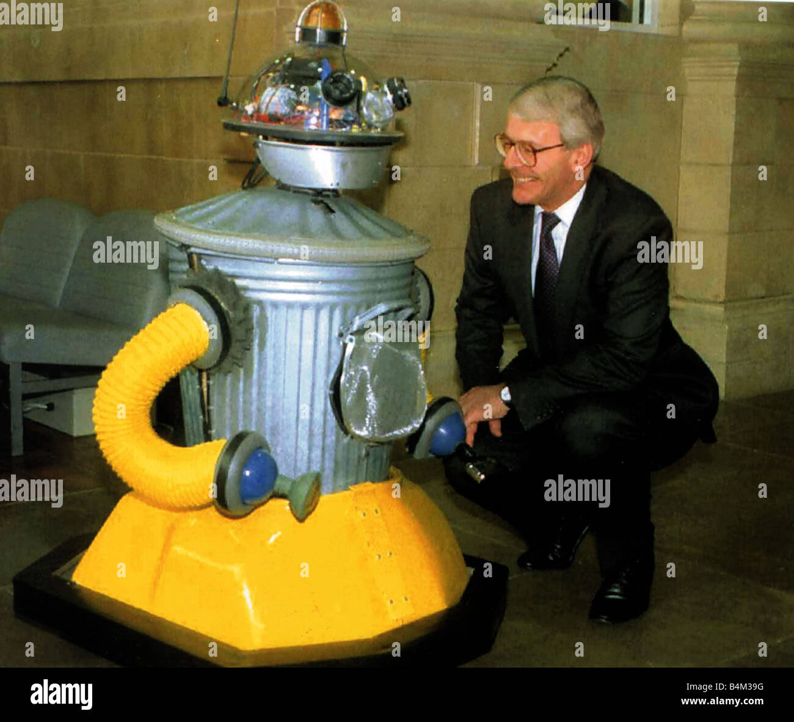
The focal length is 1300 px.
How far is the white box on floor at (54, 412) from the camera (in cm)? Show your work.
Edges: (23, 412), (92, 412)
True size ≈ 30.7 cm
Size in pixels = 92 - 23 = 69 px
Depth = focal length * true size / size in pixels = 1300 * 30.7 / 69 = 578.4 cm
